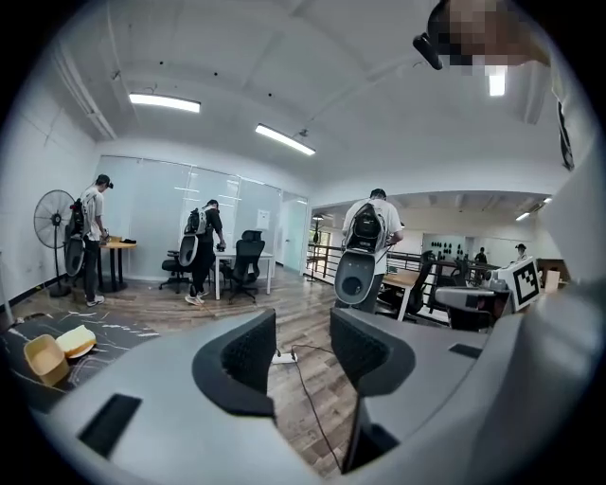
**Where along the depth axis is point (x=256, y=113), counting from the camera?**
Approx. 7.1 feet

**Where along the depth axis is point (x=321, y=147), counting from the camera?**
Approx. 10.1 feet

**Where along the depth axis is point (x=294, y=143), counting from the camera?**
Approx. 7.3 feet

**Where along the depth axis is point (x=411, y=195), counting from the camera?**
Approx. 7.3 feet

